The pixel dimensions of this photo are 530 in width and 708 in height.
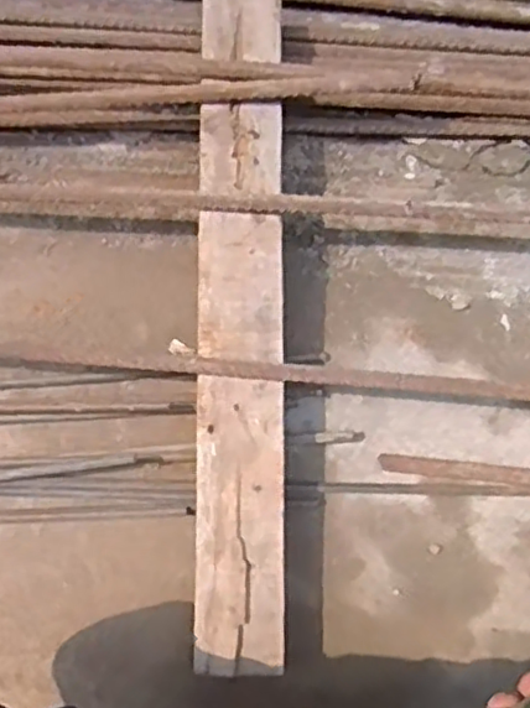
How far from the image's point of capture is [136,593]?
0.555 m

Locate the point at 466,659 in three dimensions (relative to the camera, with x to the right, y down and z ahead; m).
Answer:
(0.146, 0.221, 0.554)

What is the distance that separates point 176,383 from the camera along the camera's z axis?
23.19 inches

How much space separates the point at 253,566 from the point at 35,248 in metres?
0.312

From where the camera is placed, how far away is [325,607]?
1.828 ft

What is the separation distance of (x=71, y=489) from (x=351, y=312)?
0.833 feet

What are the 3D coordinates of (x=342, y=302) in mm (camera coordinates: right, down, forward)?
(60, -39, 616)

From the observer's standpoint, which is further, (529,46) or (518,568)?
(529,46)

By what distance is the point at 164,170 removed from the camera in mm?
641

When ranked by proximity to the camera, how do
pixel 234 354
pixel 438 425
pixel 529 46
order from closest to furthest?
pixel 234 354, pixel 438 425, pixel 529 46

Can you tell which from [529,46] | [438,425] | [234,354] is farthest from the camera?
[529,46]

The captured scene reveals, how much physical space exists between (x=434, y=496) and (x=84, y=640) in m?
0.278

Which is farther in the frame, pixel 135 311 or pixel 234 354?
pixel 135 311

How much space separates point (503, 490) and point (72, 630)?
0.334m

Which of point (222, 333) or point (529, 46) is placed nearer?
point (222, 333)

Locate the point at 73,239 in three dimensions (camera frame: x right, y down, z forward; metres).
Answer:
(-0.155, -0.092, 0.630)

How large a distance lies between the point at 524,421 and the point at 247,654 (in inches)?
10.81

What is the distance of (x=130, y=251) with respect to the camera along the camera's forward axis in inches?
24.53

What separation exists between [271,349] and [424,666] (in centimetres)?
25.4

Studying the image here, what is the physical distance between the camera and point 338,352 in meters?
0.600

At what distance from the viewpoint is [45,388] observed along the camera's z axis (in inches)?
23.32

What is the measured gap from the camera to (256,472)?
524 mm

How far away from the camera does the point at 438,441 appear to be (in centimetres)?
59.3
